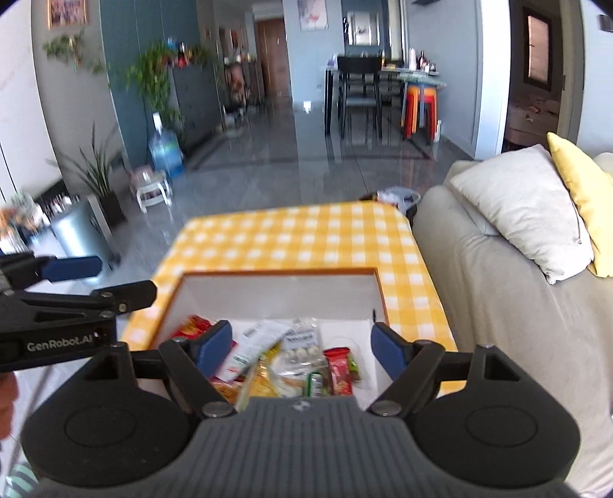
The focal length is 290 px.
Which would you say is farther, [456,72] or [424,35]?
[424,35]

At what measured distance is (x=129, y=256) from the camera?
1.387 metres

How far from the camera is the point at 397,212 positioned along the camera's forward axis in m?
0.725

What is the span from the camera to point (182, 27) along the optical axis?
246.2 centimetres

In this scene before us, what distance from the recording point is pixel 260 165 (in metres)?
2.251

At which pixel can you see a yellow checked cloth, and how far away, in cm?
[299,238], 66.1 cm

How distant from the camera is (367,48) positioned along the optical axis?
370.9 cm

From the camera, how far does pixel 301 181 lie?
1938 millimetres

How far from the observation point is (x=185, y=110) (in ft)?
7.934

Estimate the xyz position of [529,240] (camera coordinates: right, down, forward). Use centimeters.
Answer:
(51.0, -4.0, 49.9)

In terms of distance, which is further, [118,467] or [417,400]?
[417,400]

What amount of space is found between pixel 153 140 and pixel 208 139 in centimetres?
125.4

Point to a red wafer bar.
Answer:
[339,370]

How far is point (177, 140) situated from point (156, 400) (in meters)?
2.818

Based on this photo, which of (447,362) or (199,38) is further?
(199,38)

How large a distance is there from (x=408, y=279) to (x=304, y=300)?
0.224 metres

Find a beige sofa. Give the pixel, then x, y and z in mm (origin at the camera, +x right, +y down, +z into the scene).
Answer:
(510, 291), at (436, 70, 488)

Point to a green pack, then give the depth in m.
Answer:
[315, 383], 0.347 m

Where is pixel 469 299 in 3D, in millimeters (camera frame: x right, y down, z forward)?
(381, 93, 574)

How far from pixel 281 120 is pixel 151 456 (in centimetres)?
406.7

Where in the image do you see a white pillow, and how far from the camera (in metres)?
[525,215], 0.518 metres

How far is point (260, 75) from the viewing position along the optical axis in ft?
16.044
